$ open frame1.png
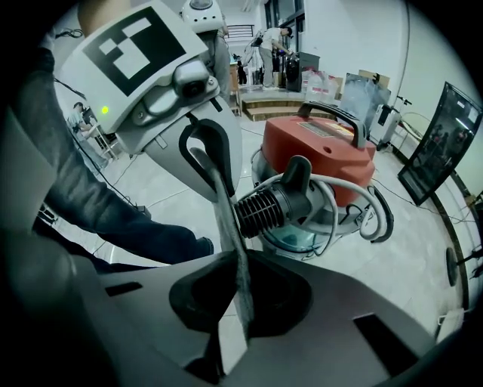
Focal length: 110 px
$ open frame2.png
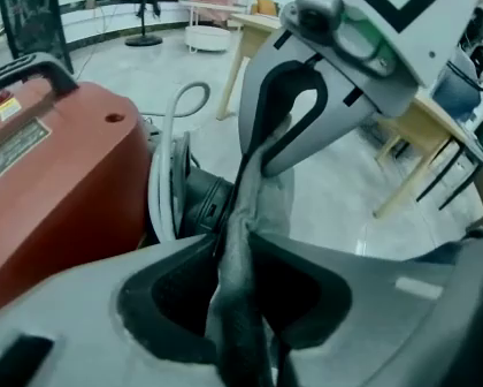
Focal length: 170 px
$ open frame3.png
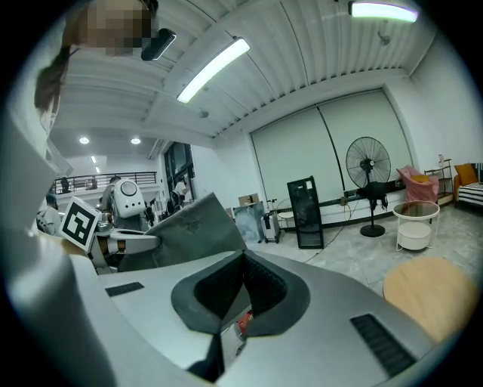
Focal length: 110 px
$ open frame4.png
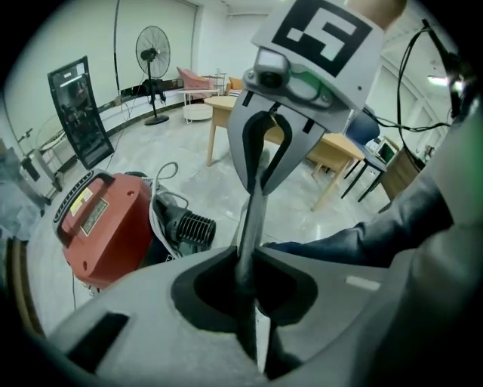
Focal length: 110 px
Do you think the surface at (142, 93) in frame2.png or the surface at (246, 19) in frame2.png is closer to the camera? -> surface at (246, 19) in frame2.png
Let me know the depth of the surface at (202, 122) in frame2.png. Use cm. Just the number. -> 74.1
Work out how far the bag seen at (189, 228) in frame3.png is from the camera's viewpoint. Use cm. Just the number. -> 23.0
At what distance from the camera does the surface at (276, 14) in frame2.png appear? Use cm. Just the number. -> 202.6
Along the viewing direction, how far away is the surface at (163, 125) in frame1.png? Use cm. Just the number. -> 7.7
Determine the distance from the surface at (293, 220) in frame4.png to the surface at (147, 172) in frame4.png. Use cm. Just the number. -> 110.1
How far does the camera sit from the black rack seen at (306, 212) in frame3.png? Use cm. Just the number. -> 149.5
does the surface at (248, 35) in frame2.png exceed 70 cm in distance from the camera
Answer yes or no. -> no
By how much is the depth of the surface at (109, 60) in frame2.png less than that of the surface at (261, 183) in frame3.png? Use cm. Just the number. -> 192.8
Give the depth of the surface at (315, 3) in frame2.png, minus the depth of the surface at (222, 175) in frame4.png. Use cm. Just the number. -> -77.2
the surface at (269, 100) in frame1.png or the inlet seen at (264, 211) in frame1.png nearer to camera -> inlet seen at (264, 211) in frame1.png
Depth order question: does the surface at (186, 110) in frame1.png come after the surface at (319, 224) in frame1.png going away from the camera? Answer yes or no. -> no
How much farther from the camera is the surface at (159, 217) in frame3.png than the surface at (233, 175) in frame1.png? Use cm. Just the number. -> 560.7
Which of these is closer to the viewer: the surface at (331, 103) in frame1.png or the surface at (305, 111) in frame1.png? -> surface at (305, 111) in frame1.png
